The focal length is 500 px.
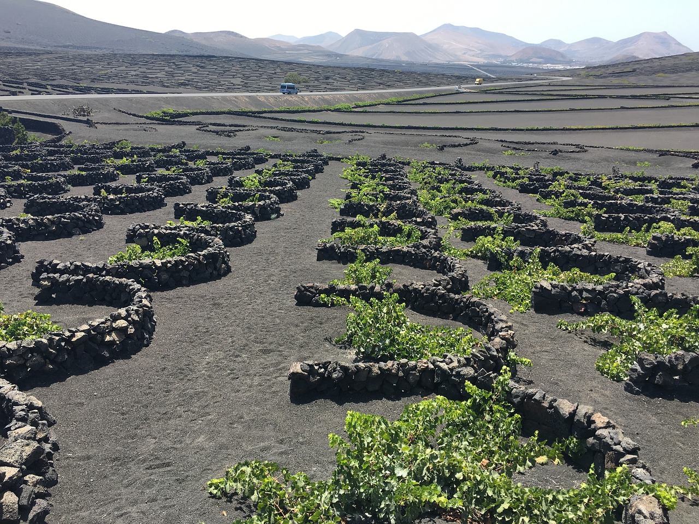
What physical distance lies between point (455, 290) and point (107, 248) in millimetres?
15669

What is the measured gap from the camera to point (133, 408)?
427 inches

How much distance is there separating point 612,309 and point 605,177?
2875 cm

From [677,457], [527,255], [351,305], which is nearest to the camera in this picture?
[677,457]

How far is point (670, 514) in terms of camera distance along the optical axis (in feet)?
25.0

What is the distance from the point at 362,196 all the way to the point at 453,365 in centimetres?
2067

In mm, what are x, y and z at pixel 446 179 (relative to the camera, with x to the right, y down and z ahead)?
(7648, -6491, 39125)

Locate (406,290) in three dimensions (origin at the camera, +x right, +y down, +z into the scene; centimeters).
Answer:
(185, 94, 1630)

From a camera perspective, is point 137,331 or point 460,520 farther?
point 137,331

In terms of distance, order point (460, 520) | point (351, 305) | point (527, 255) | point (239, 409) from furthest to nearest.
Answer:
point (527, 255) → point (351, 305) → point (239, 409) → point (460, 520)

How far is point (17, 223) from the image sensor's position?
2347cm

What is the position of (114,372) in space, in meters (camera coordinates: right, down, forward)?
(-5.80, 2.73, 12.33)

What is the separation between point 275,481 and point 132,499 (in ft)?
8.19

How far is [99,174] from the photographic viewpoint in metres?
38.2

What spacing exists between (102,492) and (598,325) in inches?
499

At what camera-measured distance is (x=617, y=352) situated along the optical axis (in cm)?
1237

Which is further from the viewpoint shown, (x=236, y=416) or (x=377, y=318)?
(x=377, y=318)

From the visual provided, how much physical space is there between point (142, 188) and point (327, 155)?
75.6ft

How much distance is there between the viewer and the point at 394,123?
2968 inches

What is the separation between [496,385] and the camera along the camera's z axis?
33.7 ft

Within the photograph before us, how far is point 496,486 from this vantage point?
7293mm

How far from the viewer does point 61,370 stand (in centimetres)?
1209

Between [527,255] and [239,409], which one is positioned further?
[527,255]
